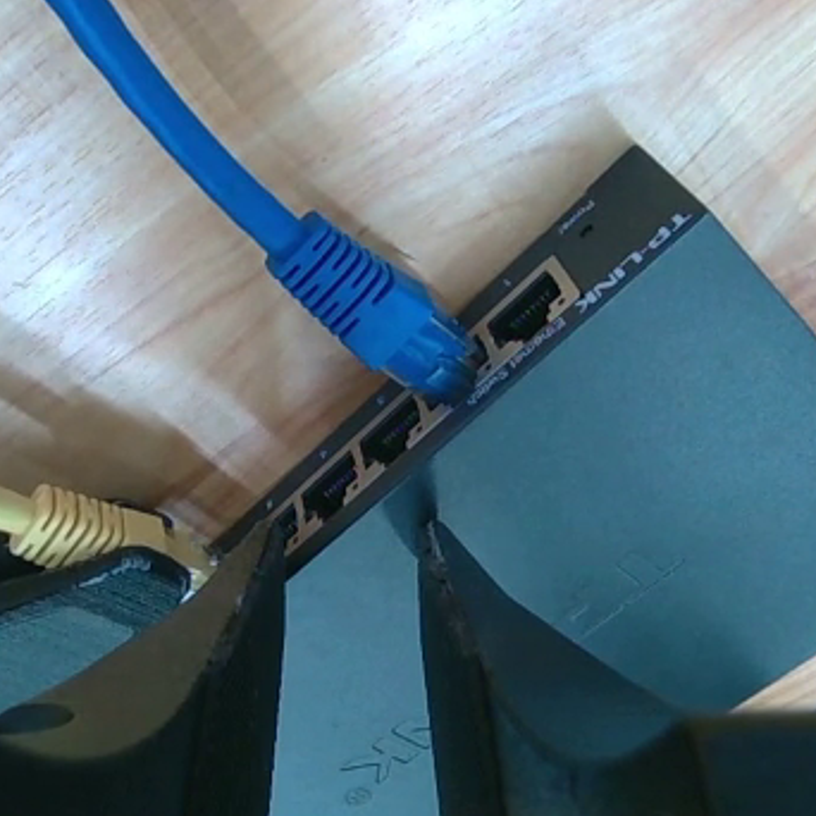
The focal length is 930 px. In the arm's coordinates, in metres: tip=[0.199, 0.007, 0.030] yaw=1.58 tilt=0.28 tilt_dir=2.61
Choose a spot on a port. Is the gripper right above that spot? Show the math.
Port: pixel (382, 444)
Spot straight below the gripper: (352, 553)
Gap right in the image: about 0.006 m
Gap up in the image: about 0.012 m
Image right, in the arm's axes = (cos(yaw), sin(yaw)) = (cos(1.58), sin(1.58)) = (-0.009, 1.000)
Image up, in the arm's axes = (-sin(yaw), cos(yaw)) = (-1.000, -0.009)
Move = gap right * image right + gap up * image up = 0.006 * (-0.009, 1.000) + 0.012 * (-1.000, -0.009) = (-0.012, 0.006) m
New position = tip + move = (0.199, 0.007) + (-0.012, 0.006) = (0.187, 0.013) m
Length of the move = sqrt((-0.012)^2 + 0.006^2) = 0.013 m
Lined up (within 0.02 m)? 0.013 < 0.02, so yes
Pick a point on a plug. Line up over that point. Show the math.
Plug: pixel (366, 301)
Spot straight below the gripper: (352, 553)
Gap right in the image: about 0.003 m
Gap up in the image: about 0.041 m
Image right, in the arm's axes = (cos(yaw), sin(yaw)) = (cos(1.58), sin(1.58)) = (-0.009, 1.000)
Image up, in the arm's axes = (-sin(yaw), cos(yaw)) = (-1.000, -0.009)
Move = gap right * image right + gap up * image up = 0.003 * (-0.009, 1.000) + 0.041 * (-1.000, -0.009) = (-0.041, 0.003) m
New position = tip + move = (0.199, 0.007) + (-0.041, 0.003) = (0.158, 0.010) m
Length of the move = sqrt((-0.041)^2 + 0.003^2) = 0.041 m
Lined up before moving (within 0.02 m)? 0.041 >= 0.02, so no
